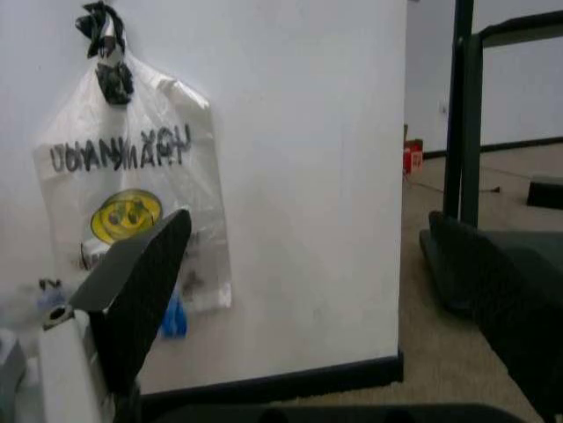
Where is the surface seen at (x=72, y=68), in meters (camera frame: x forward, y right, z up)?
(0.477, -0.351, 0.184)

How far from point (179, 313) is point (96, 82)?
333 millimetres

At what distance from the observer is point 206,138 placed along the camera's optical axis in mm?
509

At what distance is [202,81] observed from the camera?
0.50 meters

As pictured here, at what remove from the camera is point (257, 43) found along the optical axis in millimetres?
492

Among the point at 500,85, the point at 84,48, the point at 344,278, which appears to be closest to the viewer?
the point at 84,48

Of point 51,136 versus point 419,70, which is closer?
point 51,136

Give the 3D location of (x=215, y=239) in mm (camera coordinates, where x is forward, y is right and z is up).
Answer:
(543, -121, -36)

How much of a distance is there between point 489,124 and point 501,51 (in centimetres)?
47.7

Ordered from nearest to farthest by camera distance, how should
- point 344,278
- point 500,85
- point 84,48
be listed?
point 84,48, point 344,278, point 500,85

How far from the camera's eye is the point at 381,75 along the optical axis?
1.701ft

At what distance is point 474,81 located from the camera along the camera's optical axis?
0.80 meters

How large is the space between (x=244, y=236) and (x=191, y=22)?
29.7 centimetres

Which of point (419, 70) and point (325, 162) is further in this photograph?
point (419, 70)

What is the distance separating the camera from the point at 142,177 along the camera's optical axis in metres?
0.49

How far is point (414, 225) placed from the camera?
4.686ft

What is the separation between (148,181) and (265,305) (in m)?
0.29

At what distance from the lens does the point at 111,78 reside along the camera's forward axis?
0.46 m

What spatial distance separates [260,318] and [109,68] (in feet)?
1.43

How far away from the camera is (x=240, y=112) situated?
1.678 ft

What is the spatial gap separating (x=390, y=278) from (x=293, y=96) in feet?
1.13

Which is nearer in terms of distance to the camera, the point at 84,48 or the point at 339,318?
the point at 84,48

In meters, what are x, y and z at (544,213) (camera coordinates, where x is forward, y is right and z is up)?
(1.418, 1.335, 0.000)
